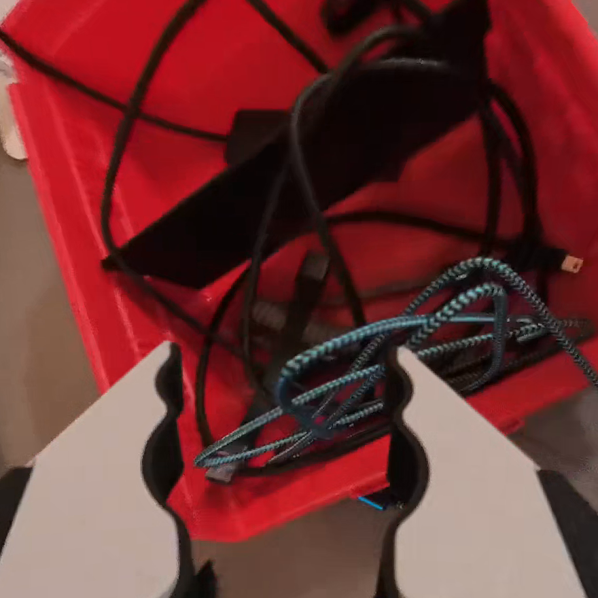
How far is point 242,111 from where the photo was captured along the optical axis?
1.146 ft

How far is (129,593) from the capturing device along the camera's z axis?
0.06 metres

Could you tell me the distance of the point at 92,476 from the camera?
0.279 feet

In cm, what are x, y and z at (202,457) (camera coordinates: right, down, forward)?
(-4.2, 6.9, 22.5)

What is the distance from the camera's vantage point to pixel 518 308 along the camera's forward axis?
0.26 metres

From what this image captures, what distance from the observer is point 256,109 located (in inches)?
13.62

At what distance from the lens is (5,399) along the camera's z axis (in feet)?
1.35

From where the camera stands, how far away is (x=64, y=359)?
39.3cm

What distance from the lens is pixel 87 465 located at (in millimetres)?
87

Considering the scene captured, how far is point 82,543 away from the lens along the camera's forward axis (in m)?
0.07
